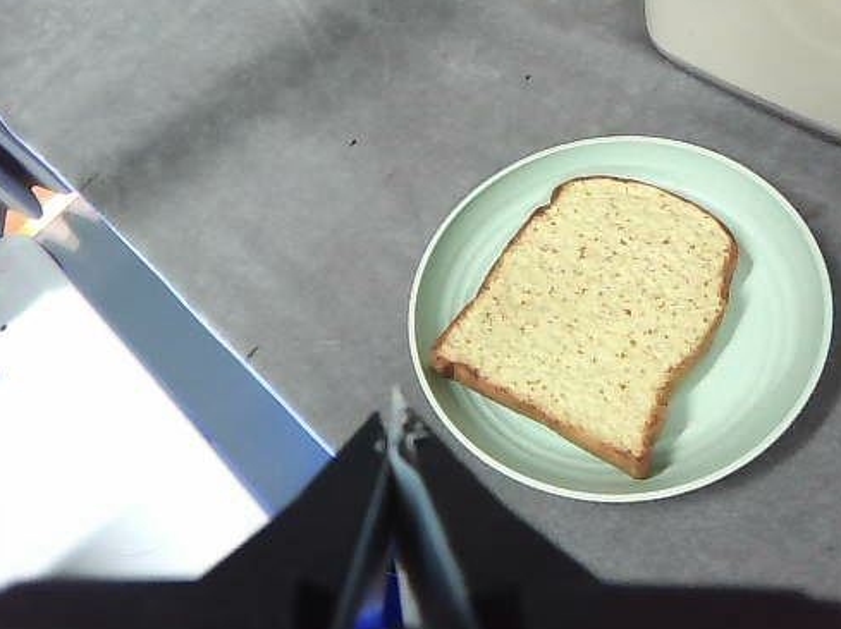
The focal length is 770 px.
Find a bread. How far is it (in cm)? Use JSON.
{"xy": [601, 301], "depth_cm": 38.2}
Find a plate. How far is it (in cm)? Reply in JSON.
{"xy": [750, 385], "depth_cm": 35.9}
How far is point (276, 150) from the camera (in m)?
0.537
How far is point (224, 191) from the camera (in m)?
0.532
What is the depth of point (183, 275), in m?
0.505
